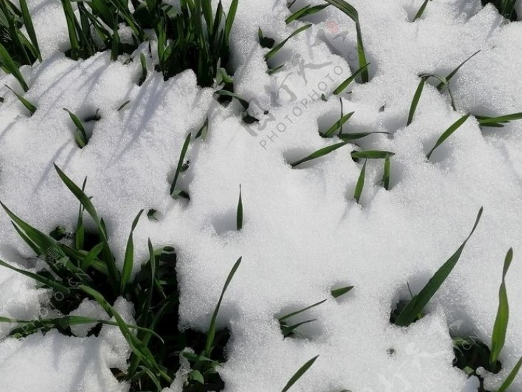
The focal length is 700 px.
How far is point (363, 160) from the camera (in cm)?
53.1
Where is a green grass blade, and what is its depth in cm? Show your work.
Location: (432, 283)
Edge pixels: (400, 325), (483, 209)
Span in the image = √((483 - 400)² + (325 - 209)²) = 143 px
Actual span ≈ 9.9 cm
Distance from the camera = focal length × actual span / span in the image = 700 × 9.9 / 143 = 48.5 cm
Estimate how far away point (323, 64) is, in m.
0.547
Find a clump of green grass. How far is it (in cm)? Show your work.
Location: (109, 283)
Edge pixels: (3, 207), (222, 386)
Span in the image = √((222 - 3)² + (386 - 207)²) = 283 px
Actual span ≈ 20.1 cm
Distance from the camera = focal length × actual span / span in the image = 700 × 20.1 / 283 = 49.7 cm
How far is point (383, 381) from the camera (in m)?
0.495
